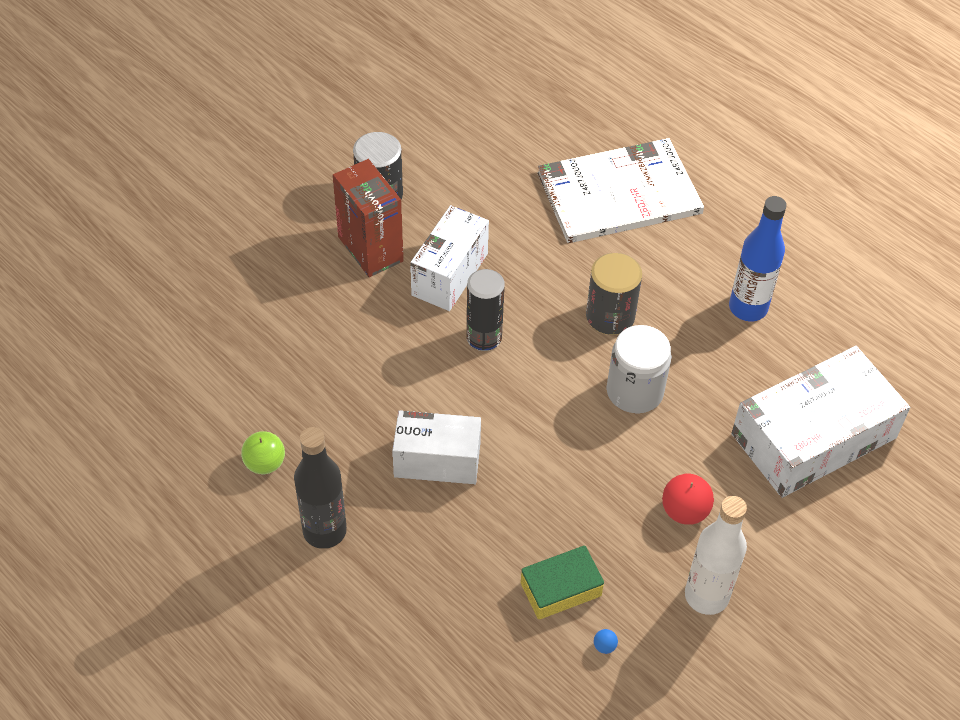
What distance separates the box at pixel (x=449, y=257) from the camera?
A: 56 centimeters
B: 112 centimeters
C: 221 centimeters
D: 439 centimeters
C
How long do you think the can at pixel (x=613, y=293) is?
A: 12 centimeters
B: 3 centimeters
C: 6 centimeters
A
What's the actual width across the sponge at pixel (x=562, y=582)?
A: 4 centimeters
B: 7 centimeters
B
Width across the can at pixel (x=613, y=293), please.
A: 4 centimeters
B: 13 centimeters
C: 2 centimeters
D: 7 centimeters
D
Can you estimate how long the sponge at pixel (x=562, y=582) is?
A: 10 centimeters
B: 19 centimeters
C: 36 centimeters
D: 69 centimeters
A
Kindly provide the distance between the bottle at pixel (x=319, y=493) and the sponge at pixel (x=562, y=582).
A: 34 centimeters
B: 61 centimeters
A
